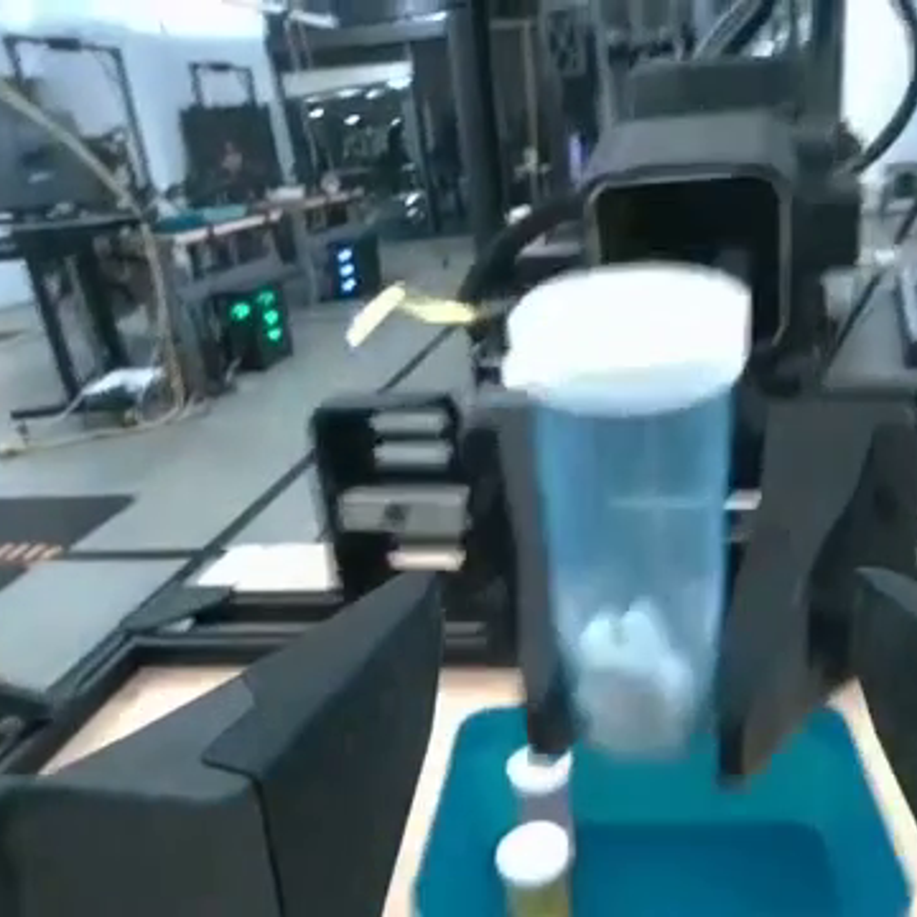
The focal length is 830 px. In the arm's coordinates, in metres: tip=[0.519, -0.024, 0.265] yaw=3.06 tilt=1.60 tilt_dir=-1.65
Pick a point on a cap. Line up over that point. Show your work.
Cap: pixel (536, 849)
Where the gripper would land: (651, 610)
Offset right in the image ≈ -0.043 m
Offset up in the image ≈ 0.167 m (measured in the arm's xy plane; from this camera angle, the point appears below the landing spot)
Image right, in the arm's axes = (cos(yaw), sin(yaw)) = (cos(3.06), sin(3.06)) = (-0.997, 0.082)
Image up, in the arm's axes = (-sin(yaw), cos(yaw)) = (-0.082, -0.997)
Move = offset right × image right + offset up × image up = -0.043 × (-0.997, 0.082) + 0.167 × (-0.082, -0.997) = (0.029, -0.170) m
Target = tip + move = (0.519, -0.024) + (0.029, -0.170) = (0.548, -0.194) m
Distance to move = √(0.029² + (-0.170)²) = 0.172 m
Lined up to begin with (within 0.02 m)? 0.172 ≥ 0.02, so no
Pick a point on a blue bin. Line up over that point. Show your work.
Blue bin: pixel (767, 849)
Where the gripper would land: (651, 610)
Offset right in the image ≈ 0.061 m
Offset up in the image ≈ 0.221 m (measured in the arm's xy plane; from this camera angle, the point appears below the landing spot)
Image right, in the arm's axes = (cos(yaw), sin(yaw)) = (cos(3.06), sin(3.06)) = (-0.997, 0.082)
Image up, in the arm's axes = (-sin(yaw), cos(yaw)) = (-0.082, -0.997)
Move = offset right × image right + offset up × image up = 0.061 × (-0.997, 0.082) + 0.221 × (-0.082, -0.997) = (-0.079, -0.215) m
Target = tip + move = (0.519, -0.024) + (-0.079, -0.215) = (0.440, -0.239) m
Distance to move = √((-0.079)² + (-0.215)²) = 0.229 m
Lined up to begin with (within 0.02 m)? 0.229 ≥ 0.02, so no
